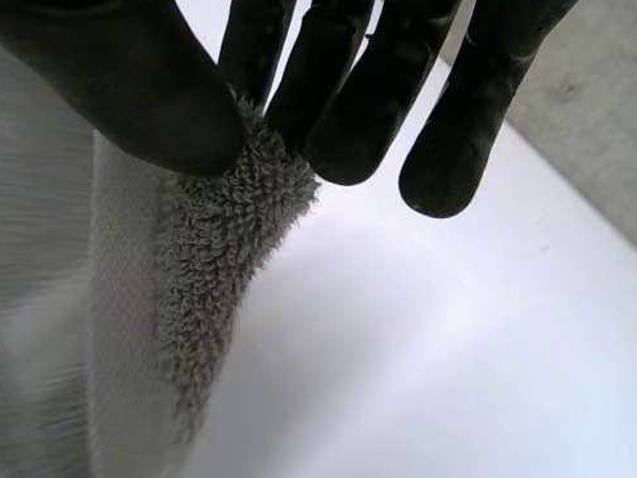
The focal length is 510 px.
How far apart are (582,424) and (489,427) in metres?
0.089

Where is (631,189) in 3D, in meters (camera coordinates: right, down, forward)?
(0.353, -0.057, 0.597)

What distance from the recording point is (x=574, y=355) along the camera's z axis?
409mm

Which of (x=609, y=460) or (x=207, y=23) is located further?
(x=207, y=23)

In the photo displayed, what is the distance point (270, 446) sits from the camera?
24.2 centimetres

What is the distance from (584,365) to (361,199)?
0.699ft

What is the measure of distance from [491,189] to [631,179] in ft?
0.659

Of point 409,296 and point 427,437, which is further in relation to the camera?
point 409,296

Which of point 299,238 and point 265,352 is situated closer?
point 265,352

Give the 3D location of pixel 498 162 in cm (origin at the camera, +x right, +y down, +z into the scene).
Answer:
(19.5, -8.4, 56.2)

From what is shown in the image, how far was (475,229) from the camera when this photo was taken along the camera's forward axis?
1.472 feet

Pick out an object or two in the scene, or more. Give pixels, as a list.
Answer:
- towel (220, 233)

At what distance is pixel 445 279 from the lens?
0.384 metres

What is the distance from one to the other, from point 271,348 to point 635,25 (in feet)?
1.745

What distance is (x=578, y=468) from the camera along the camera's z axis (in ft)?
1.105

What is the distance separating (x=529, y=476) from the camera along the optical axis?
1.024 feet

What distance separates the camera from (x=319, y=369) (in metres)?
0.282

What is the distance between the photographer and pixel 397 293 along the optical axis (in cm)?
34.8
